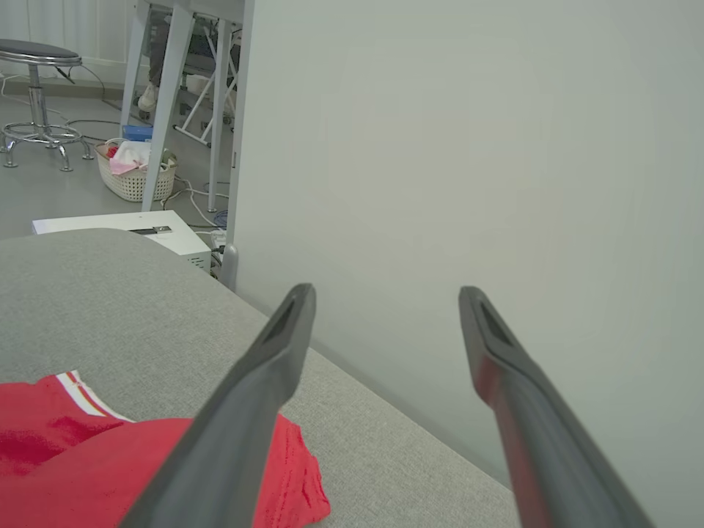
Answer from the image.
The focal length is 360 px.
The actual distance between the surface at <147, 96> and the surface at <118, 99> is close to 22.8 inches.
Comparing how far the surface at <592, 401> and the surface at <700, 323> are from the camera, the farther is the surface at <592, 401>.
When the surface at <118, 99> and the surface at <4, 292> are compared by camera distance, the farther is the surface at <118, 99>.
